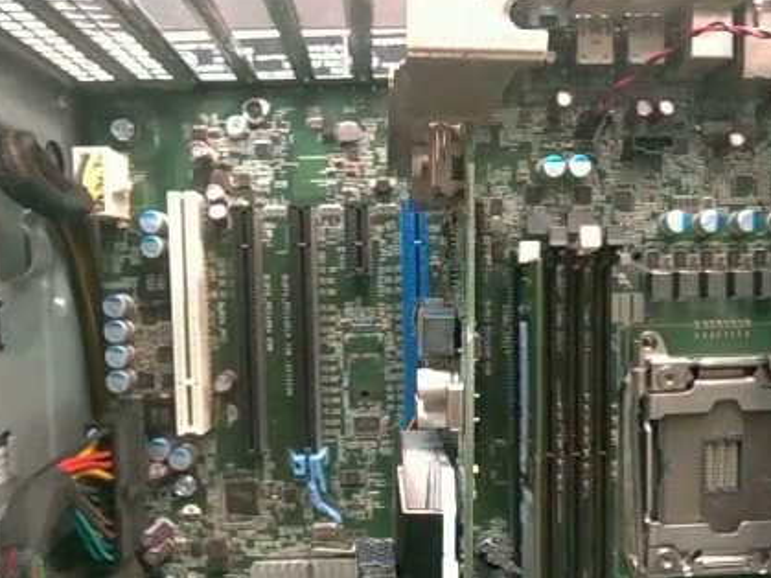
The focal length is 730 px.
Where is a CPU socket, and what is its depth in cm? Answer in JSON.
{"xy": [720, 501], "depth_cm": 27.4}
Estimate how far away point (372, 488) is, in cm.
27.3
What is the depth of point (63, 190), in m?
0.22
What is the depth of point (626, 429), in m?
0.27
